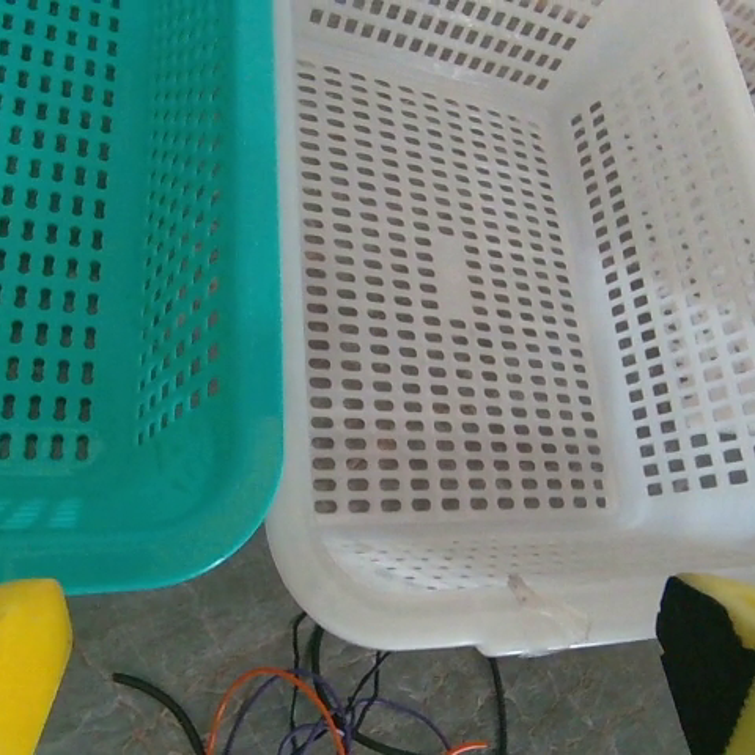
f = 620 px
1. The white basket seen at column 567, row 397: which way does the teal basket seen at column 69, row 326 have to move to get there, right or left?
right
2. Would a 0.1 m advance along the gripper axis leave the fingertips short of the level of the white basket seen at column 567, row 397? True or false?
True
